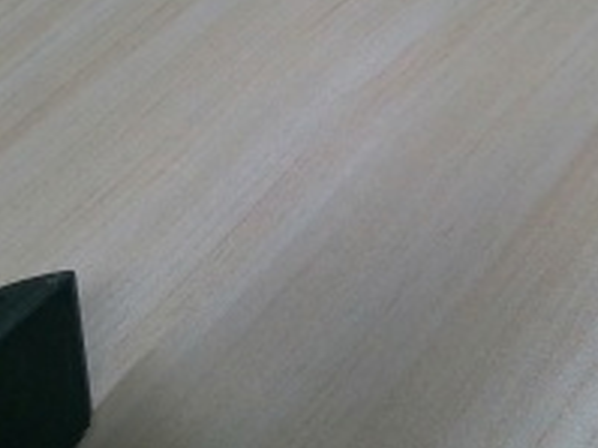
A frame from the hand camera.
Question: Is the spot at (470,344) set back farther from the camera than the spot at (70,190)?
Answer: No.

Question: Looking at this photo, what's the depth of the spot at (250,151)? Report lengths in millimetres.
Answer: Approximately 122 millimeters.

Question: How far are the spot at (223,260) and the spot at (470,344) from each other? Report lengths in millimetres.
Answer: Approximately 43 millimeters.

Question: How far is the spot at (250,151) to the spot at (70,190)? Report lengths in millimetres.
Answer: Approximately 33 millimeters.

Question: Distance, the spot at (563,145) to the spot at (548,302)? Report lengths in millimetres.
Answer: Approximately 32 millimeters.

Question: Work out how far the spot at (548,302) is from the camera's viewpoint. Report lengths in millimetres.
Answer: Approximately 103 millimeters.

